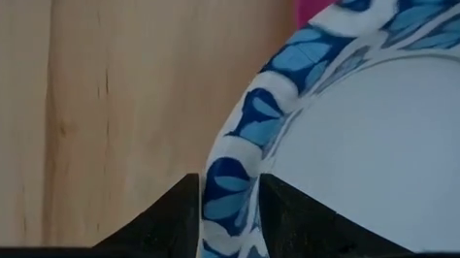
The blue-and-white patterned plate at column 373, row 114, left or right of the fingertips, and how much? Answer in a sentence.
Compared with the fingertips, the blue-and-white patterned plate at column 373, row 114 sits off to the side by 2.6 inches right.
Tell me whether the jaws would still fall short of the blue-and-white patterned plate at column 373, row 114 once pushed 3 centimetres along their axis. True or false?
true
